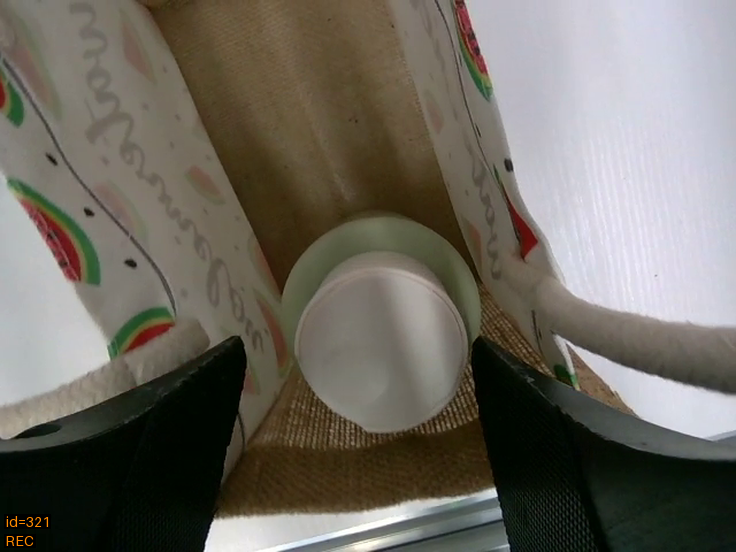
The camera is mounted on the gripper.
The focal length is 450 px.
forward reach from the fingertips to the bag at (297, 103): 6 inches
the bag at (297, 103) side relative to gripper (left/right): Left
